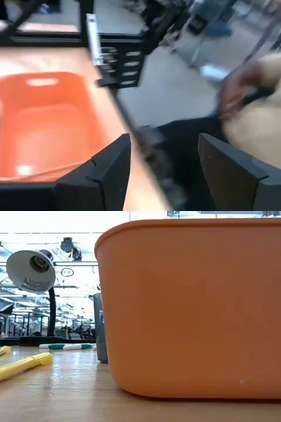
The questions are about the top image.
Q: Would a 10 centimetres advance of the TCP along its approach vector fall short of the orange bin @ (45, 123)?
A. No
B. Yes
A: B. Yes
Q: So is the orange bin @ (45, 123) left of the fingers, or right of them?
A. right
B. left
A: B. left
